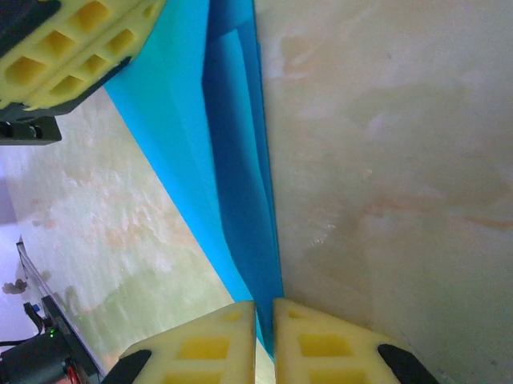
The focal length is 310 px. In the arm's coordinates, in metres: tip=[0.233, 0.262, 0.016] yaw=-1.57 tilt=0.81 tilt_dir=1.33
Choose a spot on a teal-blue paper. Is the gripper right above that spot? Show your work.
Teal-blue paper: pixel (187, 98)
Going straight down, the gripper lands at: (274, 308)
Error right in the picture: about -0.030 m
Error up in the picture: about 0.064 m
Picture right, in the arm's axes = (cos(yaw), sin(yaw)) = (cos(-1.57), sin(-1.57)) = (0.001, -1.000)
Picture up, in the arm's axes = (-sin(yaw), cos(yaw)) = (1.000, 0.001)
Move = error right * picture right + error up * picture up = -0.030 * (0.001, -1.000) + 0.064 * (1.000, 0.001) = (0.064, 0.030) m
Goal = tip + move = (0.233, 0.262) + (0.064, 0.030) = (0.297, 0.292) m
Length of the move = sqrt(0.064^2 + 0.030^2) = 0.071 m
Lined up (within 0.02 m)? 0.071 >= 0.02, so no
